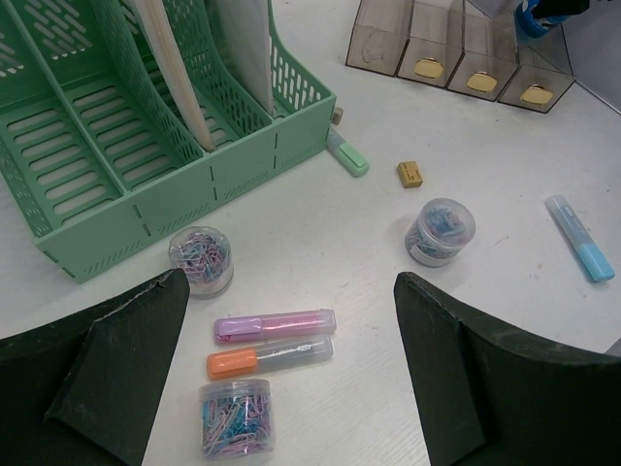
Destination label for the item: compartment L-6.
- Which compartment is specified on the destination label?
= Compartment L-6
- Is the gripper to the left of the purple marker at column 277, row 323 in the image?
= No.
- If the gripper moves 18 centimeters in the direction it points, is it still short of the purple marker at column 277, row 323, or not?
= No.
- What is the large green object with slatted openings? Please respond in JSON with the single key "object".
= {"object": "plastic basket"}
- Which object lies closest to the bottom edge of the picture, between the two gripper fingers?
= It is a clear container filled with small, colourful items.
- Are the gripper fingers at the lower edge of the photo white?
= No, they are black.
